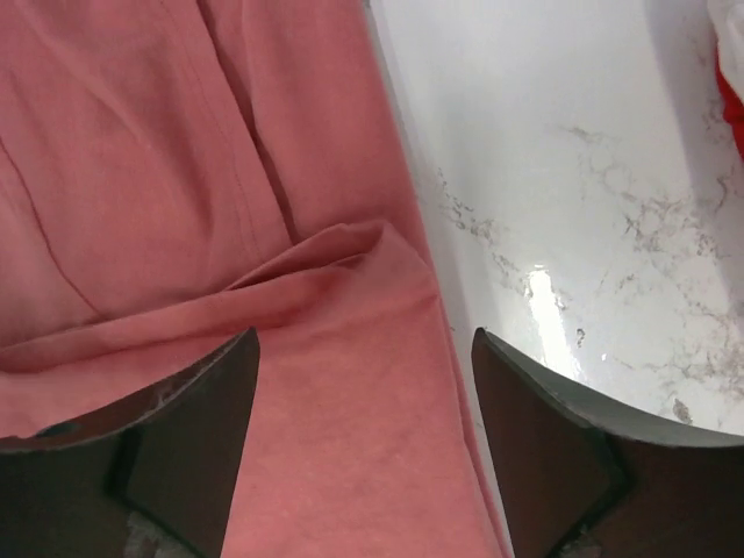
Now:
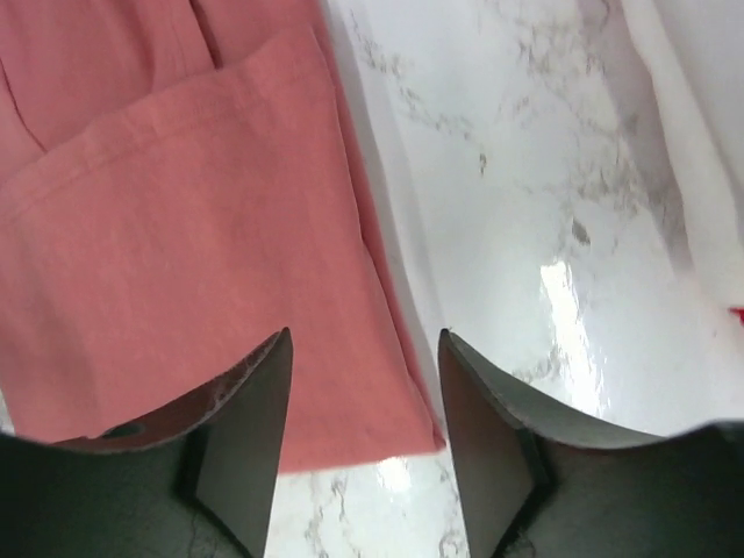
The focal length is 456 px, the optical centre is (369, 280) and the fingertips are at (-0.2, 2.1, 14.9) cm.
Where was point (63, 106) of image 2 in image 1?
[104, 251]
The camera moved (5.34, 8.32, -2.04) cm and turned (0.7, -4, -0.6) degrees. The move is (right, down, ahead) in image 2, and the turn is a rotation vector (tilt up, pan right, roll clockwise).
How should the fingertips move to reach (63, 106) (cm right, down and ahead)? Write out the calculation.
Same point in image 1: (104, 251)
Lens distortion: small
Corrected for the turn = (104, 251) rotated by (-0.7, 4, 0.6) degrees = (145, 255)
Disparity in y = 255 − 106 = 149 px
Pixels from centre = 255 − 280 = -25 px
Depth = (focal length × move down − pixels from centre × move ahead) ÷ disparity = (456 × 8.32 − (-25) × (-2.04)) ÷ 149 = (3793.92 − 51) ÷ 149 = 3742.92 ÷ 149 = 25.1 cm
Right of the camera ≈ -17.1 cm
Down from the camera ≈ -9.7 cm
Offset = (right, down, depth) − fingertips = (-17.1, -9.7, 25.1) − (-0.2, 2.1, 14.9) = (-16.9, -11.8, 10.2) cm
Would the fingertips close on that exact spot? no
